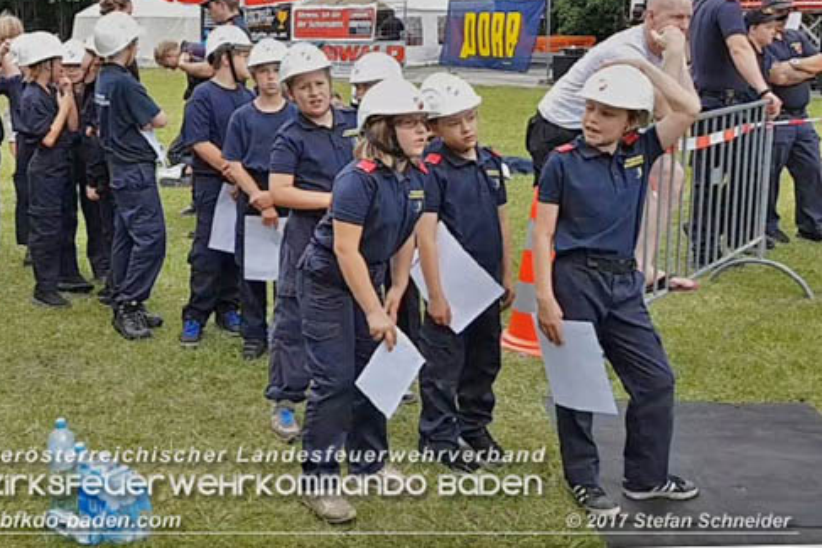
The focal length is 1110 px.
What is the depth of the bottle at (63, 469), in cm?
433.6
